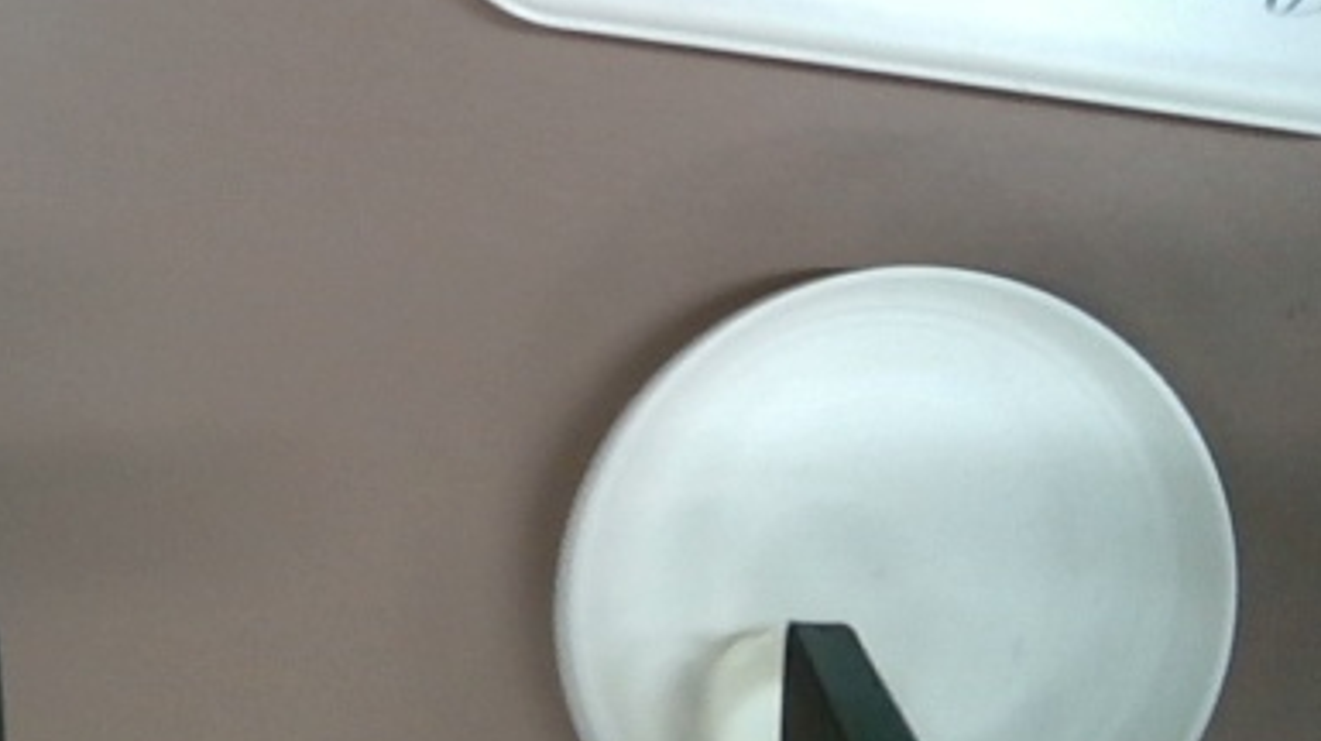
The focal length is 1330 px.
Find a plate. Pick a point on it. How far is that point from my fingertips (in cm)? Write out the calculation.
Where the fingertips would meet: at (390, 699), depth ~ 16.4 cm
Plate: at (924, 457), depth ~ 40.2 cm
Ahead = object depth - fingertip depth = 40.2 - 16.4 = 23.8 cm
Right of the fingertips ~ 14.7 cm
Down from the fingertips ~ 1.7 cm
Straight-line distance = sqrt(ahead**2 + right**2 + down**2) = sqrt(23.8**2 + 14.7**2 + 1.7**2) = 28.0 cm
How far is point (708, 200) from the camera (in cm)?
39.6
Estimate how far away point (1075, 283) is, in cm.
40.1
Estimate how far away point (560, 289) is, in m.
0.397
